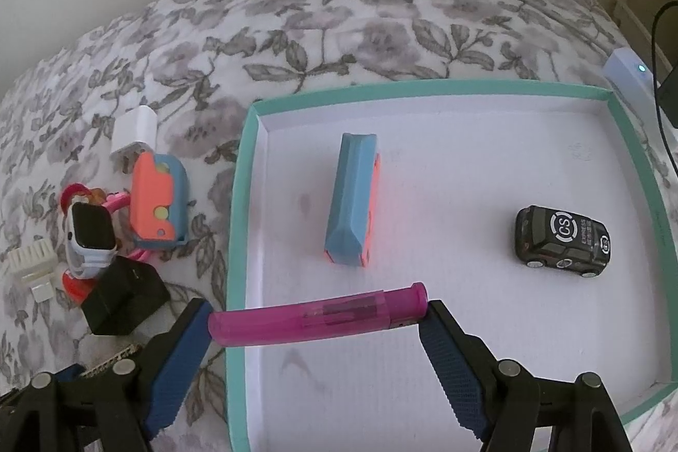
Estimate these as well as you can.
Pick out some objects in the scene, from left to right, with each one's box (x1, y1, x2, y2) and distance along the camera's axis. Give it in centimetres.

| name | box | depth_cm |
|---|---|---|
| white smartwatch | [66, 201, 117, 279] | 16.1 |
| black cube | [81, 256, 170, 336] | 16.2 |
| white plastic part | [110, 105, 157, 160] | 22.8 |
| blue and orange toy | [130, 151, 188, 250] | 19.6 |
| blue and orange toy | [325, 133, 380, 267] | 14.5 |
| black toy car | [515, 205, 611, 278] | 13.5 |

